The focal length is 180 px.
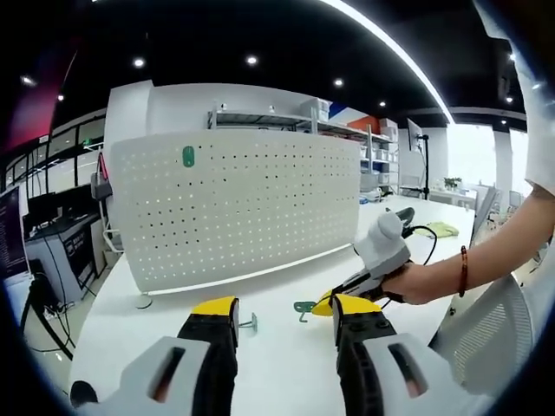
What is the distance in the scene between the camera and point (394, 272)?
8.25 inches

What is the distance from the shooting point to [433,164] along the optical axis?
386.6 cm

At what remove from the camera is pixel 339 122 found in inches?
141.59

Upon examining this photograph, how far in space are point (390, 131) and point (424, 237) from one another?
4646 millimetres

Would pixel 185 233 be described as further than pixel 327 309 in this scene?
Yes

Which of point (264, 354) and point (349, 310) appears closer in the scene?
point (349, 310)

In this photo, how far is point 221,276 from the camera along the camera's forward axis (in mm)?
427

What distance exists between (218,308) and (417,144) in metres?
2.35

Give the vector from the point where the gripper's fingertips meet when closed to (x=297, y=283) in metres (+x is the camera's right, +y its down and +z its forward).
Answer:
(0.041, 0.127, 0.305)

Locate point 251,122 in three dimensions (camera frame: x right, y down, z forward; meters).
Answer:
(-0.481, -1.381, 2.568)

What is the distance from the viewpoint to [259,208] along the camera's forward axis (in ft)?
1.45

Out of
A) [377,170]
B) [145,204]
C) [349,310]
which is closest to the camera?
[349,310]

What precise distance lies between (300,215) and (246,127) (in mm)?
2626

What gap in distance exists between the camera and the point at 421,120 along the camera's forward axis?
3.79 metres

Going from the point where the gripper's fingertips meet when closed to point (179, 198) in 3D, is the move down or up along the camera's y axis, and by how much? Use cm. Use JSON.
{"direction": "up", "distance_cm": 7.9}

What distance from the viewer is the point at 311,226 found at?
52.8 cm

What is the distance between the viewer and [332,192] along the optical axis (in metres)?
0.54

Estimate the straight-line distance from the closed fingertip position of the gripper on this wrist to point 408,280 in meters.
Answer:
0.19

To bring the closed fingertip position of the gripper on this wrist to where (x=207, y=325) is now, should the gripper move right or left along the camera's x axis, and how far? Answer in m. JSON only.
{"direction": "left", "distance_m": 0.033}

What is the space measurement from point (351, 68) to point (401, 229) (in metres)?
3.55

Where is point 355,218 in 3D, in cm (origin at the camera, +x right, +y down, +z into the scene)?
(26.0, 2.4, 61.8)

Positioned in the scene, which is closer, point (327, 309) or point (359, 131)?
point (327, 309)

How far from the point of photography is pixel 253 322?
279 millimetres

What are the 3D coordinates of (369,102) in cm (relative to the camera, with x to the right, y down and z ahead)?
(217.3, -271.2, 357.7)

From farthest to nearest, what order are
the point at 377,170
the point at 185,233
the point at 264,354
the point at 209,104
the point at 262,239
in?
1. the point at 377,170
2. the point at 209,104
3. the point at 262,239
4. the point at 185,233
5. the point at 264,354

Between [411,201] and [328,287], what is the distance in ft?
5.01

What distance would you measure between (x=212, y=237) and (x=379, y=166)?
4.79m
